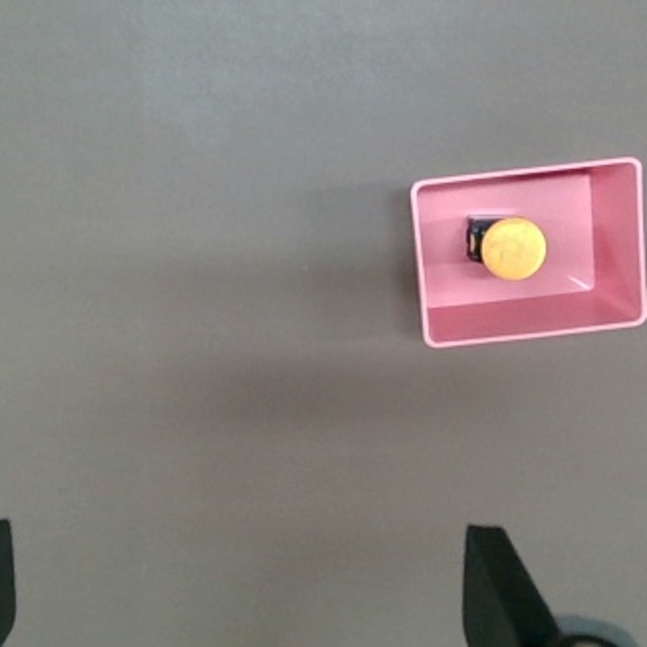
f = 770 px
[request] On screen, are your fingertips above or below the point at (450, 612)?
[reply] above
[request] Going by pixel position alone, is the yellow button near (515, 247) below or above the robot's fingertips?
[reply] above
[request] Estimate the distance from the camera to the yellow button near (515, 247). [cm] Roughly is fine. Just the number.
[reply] 47
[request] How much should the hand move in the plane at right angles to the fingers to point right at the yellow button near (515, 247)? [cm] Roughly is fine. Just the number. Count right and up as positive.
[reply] 15, 3
